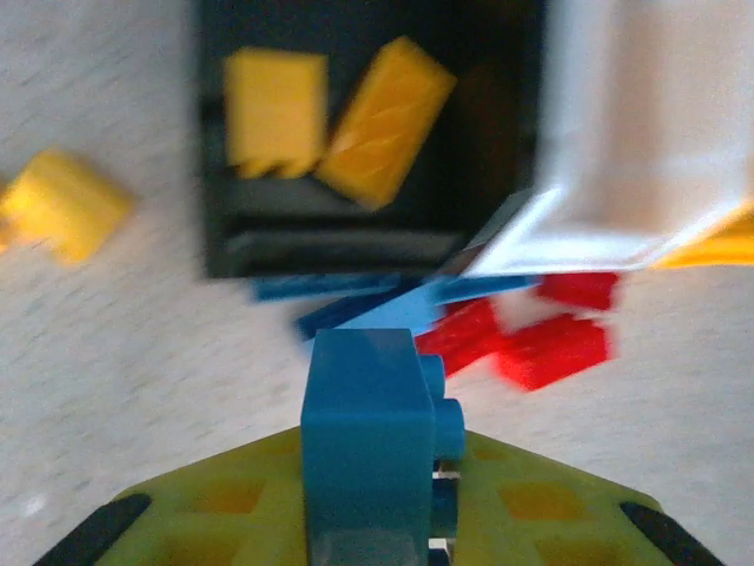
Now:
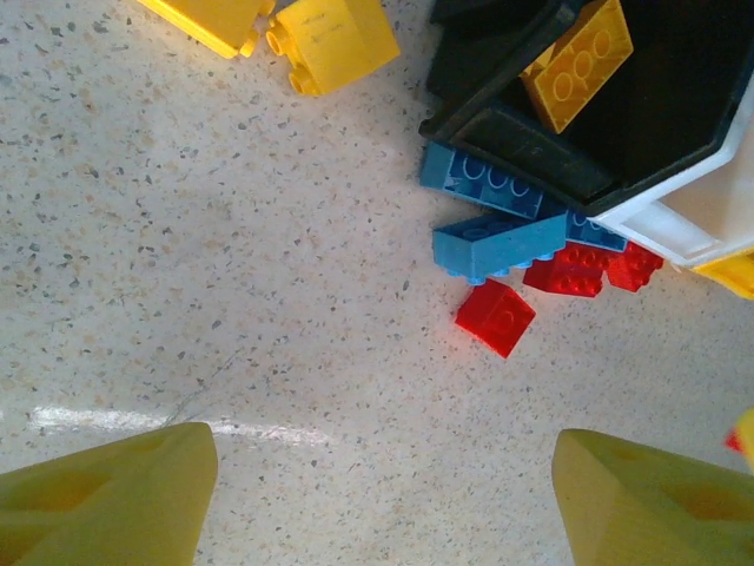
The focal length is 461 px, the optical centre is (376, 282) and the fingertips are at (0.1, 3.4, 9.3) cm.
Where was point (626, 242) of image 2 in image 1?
[536, 277]
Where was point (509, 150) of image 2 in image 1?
[305, 258]
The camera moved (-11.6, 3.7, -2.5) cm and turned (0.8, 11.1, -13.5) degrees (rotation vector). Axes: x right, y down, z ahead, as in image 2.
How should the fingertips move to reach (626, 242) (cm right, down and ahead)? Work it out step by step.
Same point in image 1: (536, 277)
Lens distortion: small
Without the rotation = (536, 277) rotated by (-0.8, -11.1, 13.5) degrees = (438, 309)
Parallax in x = 438 - 626 = -188 px
Pixels from centre = 438 - 376 = 62 px
Depth = (focal length * move right - pixels from centre * move ahead) / parallax = (461 * (-11.6) - 62 * (-2.5)) / (-188) = (-5347.6 - (-155)) / (-188) = -5192.6 / (-188) = 27.6 cm
Right of the camera ~ 15.1 cm
Down from the camera ~ -2.4 cm
Offset = (right, down, depth) - fingertips = (15.1, -2.4, 27.6) - (0.1, 3.4, 9.3) = (15.0, -5.8, 18.3) cm
Between the fingers? no
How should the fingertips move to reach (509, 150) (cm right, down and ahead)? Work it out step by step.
Same point in image 1: (305, 258)
Lens distortion: small
Without the rotation = (305, 258) rotated by (-0.8, -11.1, 13.5) degrees = (218, 236)
Parallax in x = 218 - 509 = -291 px
Pixels from centre = 218 - 376 = -158 px
Depth = (focal length * move right - pixels from centre * move ahead) / parallax = (461 * (-11.6) - (-158) * (-2.5)) / (-291) = (-5347.6 - 395) / (-291) = -5742.6 / (-291) = 19.7 cm
Right of the camera = (x - centre x) * depth / focal length = (509 - 376) * 19.7 / 461 = 5.7 cm
Down from the camera = (y - centre y) * depth / focal length = (150 - 282) * 19.7 / 461 = -5.6 cm
Offset = (right, down, depth) - fingertips = (5.7, -5.6, 19.7) - (0.1, 3.4, 9.3) = (5.6, -9.0, 10.4) cm
Between the fingers? no
